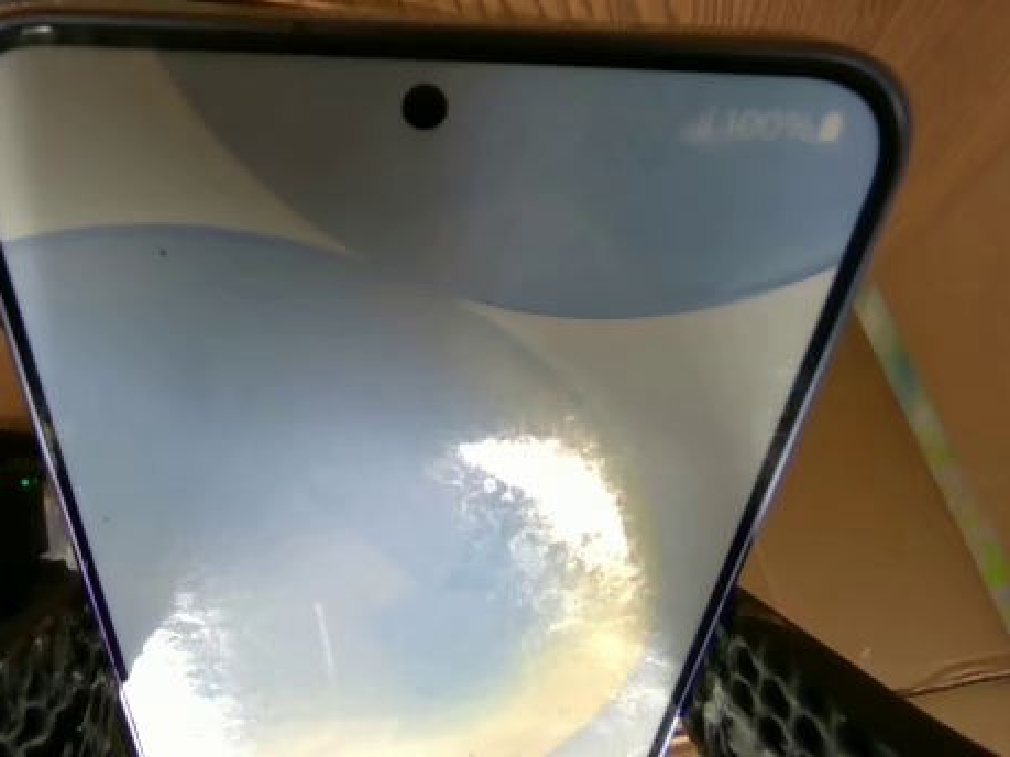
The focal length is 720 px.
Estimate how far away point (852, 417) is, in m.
0.883
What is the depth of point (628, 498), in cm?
7.6
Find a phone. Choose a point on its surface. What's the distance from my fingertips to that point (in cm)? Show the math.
Where the fingertips would meet: at (410, 615), depth ~ 9.5 cm
Phone: at (423, 271), depth ~ 6.3 cm
Ahead = object depth - fingertip depth = 6.3 - 9.5 = -3.2 cm
Right of the fingertips ~ 0.1 cm
Down from the fingertips ~ -4.2 cm
Distance = sqrt(ahead**2 + right**2 + down**2) = sqrt((-3.2)**2 + 0.1**2 + (-4.2)**2) = 5.3 cm
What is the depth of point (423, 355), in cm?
6.8
